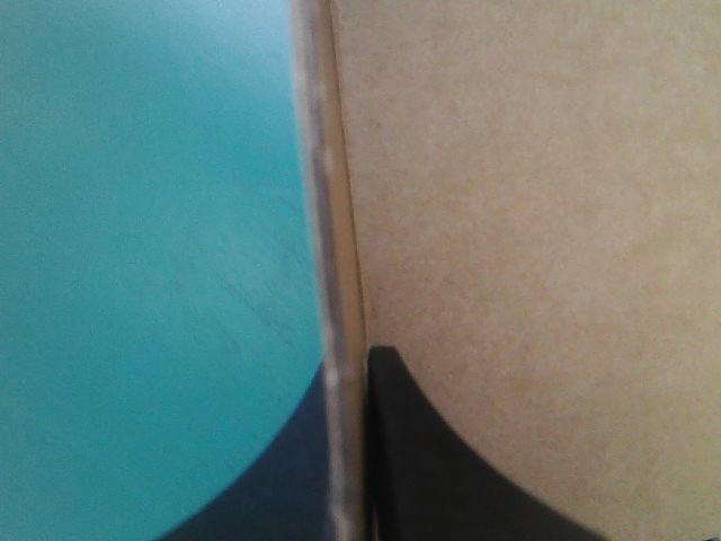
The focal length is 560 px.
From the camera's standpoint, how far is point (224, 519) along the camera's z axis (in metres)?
0.063

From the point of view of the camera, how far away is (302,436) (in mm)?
82

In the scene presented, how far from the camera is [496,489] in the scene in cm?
6.8

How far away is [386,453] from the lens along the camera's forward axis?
79 mm

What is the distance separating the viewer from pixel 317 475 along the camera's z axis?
0.073 m

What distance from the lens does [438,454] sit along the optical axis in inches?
3.01
